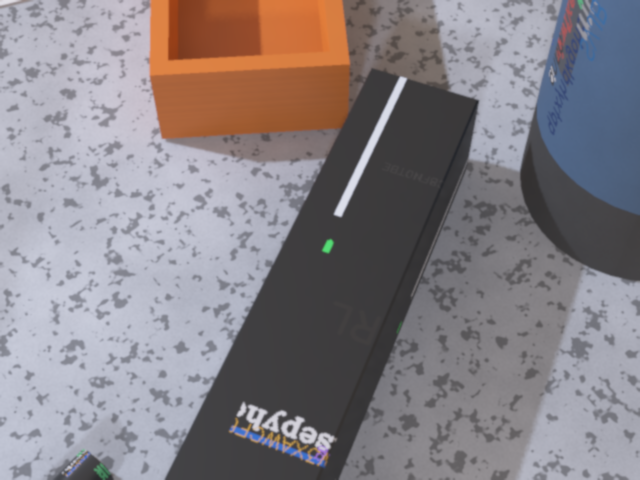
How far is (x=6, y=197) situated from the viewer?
42.0cm

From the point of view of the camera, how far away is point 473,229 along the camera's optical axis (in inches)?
16.21

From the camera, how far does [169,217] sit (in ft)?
1.361

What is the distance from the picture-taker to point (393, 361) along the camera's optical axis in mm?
381

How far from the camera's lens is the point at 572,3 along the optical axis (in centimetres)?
33.7

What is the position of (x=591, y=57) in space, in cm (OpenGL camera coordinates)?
(8.3, 5.6, -33.3)

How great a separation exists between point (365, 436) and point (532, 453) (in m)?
0.056

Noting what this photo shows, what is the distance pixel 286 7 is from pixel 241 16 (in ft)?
0.066

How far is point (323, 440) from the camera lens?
31.9cm

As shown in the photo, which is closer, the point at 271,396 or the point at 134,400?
the point at 271,396

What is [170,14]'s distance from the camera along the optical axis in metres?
0.430

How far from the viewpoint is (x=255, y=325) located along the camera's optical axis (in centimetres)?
34.0

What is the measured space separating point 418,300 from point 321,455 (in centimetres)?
9.5

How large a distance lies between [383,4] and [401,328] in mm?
162

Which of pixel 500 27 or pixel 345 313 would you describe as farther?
pixel 500 27

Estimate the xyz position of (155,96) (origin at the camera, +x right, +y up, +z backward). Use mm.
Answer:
(-62, 55, -412)

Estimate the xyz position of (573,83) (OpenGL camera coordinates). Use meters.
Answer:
(0.081, 0.050, -0.349)

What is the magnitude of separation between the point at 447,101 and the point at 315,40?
91 millimetres

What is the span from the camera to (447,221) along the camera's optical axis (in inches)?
16.29

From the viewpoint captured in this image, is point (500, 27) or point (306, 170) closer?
point (306, 170)

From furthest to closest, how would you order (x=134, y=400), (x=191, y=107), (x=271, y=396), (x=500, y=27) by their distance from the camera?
(x=500, y=27), (x=191, y=107), (x=134, y=400), (x=271, y=396)

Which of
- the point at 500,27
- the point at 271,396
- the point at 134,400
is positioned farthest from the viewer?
the point at 500,27

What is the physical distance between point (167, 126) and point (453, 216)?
11.7 centimetres
